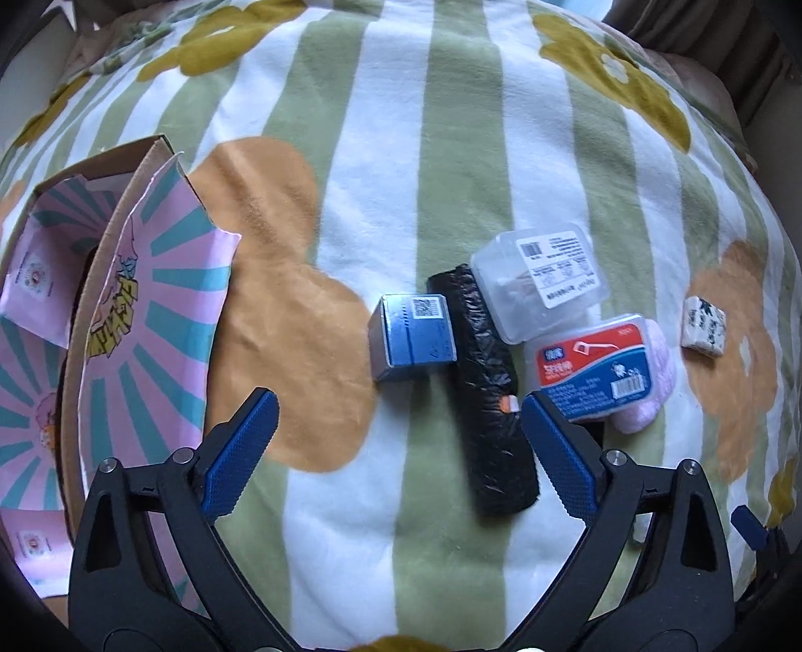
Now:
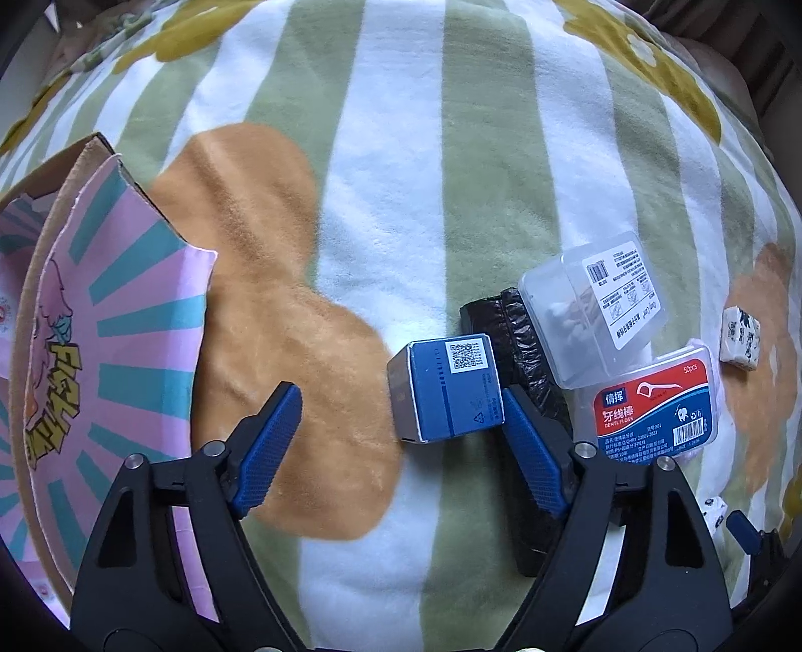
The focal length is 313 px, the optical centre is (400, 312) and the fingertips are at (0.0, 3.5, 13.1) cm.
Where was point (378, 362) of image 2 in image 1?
[360, 321]
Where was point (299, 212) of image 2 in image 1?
[305, 209]
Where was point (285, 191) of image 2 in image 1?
[295, 192]
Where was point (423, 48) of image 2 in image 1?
[409, 77]
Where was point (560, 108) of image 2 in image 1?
[523, 126]
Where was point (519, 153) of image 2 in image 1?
[482, 164]
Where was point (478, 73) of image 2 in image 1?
[453, 98]
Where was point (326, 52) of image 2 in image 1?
[329, 79]
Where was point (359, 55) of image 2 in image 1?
[357, 82]
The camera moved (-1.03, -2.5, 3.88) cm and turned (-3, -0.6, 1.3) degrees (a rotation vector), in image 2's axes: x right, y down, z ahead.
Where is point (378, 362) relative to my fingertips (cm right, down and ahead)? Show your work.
Same point in image 1: (360, 321)
Lens distortion: small
Without the rotation = (360, 321) rotated by (3, 0.6, -1.3) degrees = (363, 305)
Parallax in y = 305 − 362 = -57 px
Pixels from centre = 305 − 312 = -7 px
Depth = (focal length × move down − pixels from centre × move ahead) ÷ parallax = (313 × (-2.5) − (-7) × 3.88) ÷ (-57) = (-782.5 − (-27.16)) ÷ (-57) = -755.34 ÷ (-57) = 13.3 cm
Right of the camera = (x − centre x) × depth ÷ focal length = (378 − 400) × 13.3 ÷ 313 = -0.9 cm
Down from the camera = (y − centre y) × depth ÷ focal length = (362 − 312) × 13.3 ÷ 313 = 2.1 cm
Offset = (right, down, depth) − fingertips = (-0.9, 2.1, 13.3) − (0.0, 3.5, 13.1) = (-0.9, -1.4, 0.2) cm
Between the fingers? maybe
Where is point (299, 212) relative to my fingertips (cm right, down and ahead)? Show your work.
Same point in image 1: (305, 209)
Lens distortion: too large to triangulate
Estimated depth ≈ 14.4 cm
Right of the camera ≈ -5.0 cm
Down from the camera ≈ -4.9 cm
Offset = (right, down, depth) − fingertips = (-5.0, -4.9, 14.4) − (0.0, 3.5, 13.1) = (-5.0, -8.4, 1.3) cm
Between the fingers? no
